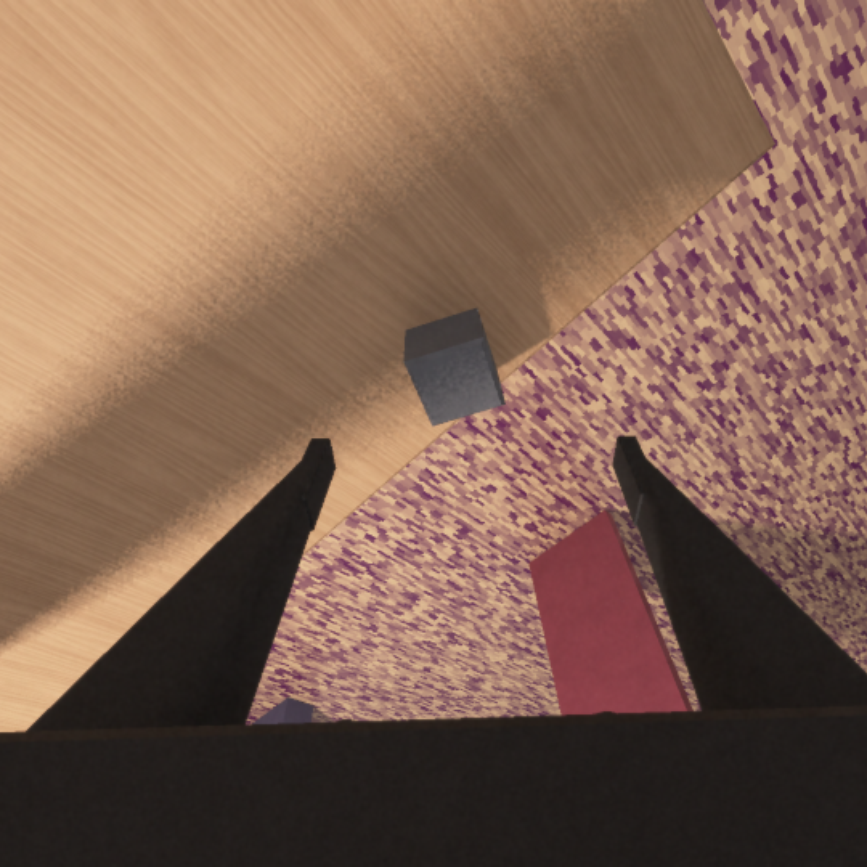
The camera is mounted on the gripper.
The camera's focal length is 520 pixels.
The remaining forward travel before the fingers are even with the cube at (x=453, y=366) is 2.9 centimeters.
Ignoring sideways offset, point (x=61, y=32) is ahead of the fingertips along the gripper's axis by 4.6 centimeters.
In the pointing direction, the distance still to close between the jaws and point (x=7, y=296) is 4.4 centimeters.
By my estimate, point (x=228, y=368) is 19.2 centimeters from the camera.
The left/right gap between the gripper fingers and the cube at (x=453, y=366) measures 0.7 centimeters left.
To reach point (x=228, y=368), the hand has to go left.
